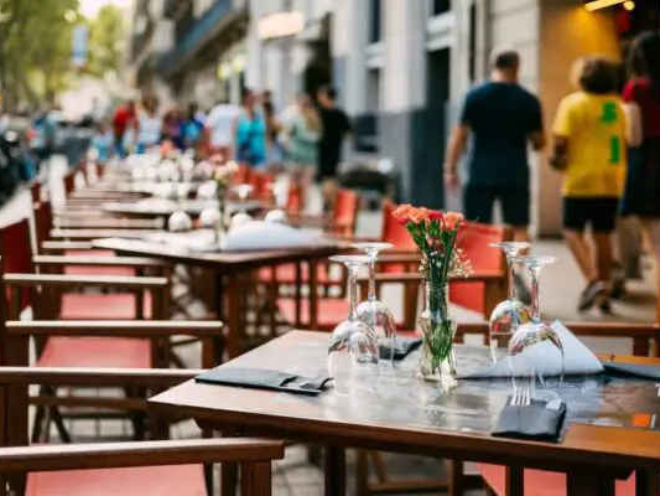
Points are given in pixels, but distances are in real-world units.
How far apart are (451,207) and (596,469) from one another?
15.3 metres

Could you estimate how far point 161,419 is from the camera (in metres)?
4.85

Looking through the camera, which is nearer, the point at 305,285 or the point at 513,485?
the point at 513,485

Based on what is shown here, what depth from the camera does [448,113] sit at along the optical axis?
60.8 ft

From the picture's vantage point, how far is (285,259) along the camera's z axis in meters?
6.31

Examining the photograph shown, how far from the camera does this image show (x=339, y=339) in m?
3.40

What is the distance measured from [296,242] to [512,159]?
3281mm

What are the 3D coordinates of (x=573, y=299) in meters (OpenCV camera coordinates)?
(1.85, 0.39, 10.45)

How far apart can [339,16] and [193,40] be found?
30801mm

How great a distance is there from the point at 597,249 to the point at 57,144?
4144 centimetres

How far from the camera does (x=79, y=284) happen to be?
5642 millimetres

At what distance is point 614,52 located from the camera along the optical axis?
14624mm

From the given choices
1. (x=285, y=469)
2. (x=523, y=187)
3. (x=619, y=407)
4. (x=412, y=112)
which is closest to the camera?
(x=619, y=407)

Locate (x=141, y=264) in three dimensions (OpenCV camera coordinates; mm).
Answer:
(-898, 80, 6487)

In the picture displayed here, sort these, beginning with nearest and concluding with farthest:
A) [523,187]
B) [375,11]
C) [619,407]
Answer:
[619,407] → [523,187] → [375,11]

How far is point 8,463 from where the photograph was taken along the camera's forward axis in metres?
2.72

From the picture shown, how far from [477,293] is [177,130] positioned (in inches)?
964

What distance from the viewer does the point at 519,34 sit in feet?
50.2

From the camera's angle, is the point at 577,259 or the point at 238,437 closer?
the point at 238,437

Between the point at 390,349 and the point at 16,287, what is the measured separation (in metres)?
2.57

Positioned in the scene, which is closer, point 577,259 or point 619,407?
point 619,407

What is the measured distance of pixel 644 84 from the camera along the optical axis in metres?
8.97

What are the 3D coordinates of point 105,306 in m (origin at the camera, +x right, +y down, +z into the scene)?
(-1.19, 0.31, 7.20)
